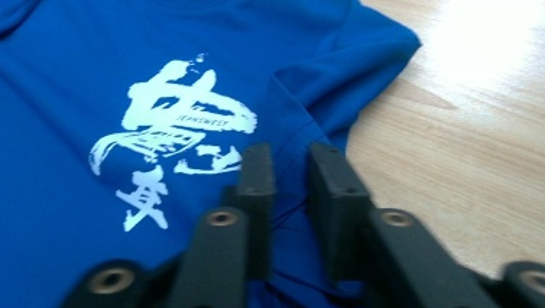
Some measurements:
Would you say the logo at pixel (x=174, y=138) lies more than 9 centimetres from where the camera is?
yes
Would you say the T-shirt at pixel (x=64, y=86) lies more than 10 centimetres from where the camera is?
yes
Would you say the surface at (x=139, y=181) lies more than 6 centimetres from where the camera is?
yes
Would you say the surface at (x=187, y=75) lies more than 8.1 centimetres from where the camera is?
yes
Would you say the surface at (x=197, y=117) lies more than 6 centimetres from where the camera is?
yes
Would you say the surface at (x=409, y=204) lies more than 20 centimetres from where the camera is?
no
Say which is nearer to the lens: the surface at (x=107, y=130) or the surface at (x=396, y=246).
Looks like the surface at (x=396, y=246).
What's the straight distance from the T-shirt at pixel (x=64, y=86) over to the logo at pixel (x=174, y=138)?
Just about 6.8 centimetres.
